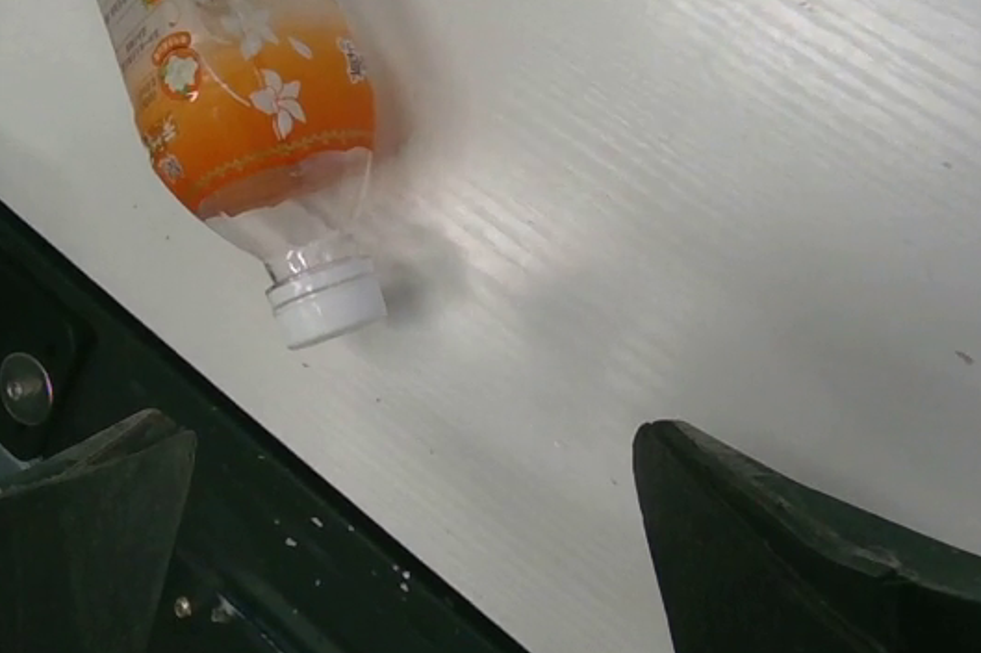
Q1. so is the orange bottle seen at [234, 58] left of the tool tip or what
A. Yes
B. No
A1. A. Yes

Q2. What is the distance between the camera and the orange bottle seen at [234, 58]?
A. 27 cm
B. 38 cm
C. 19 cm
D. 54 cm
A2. C. 19 cm

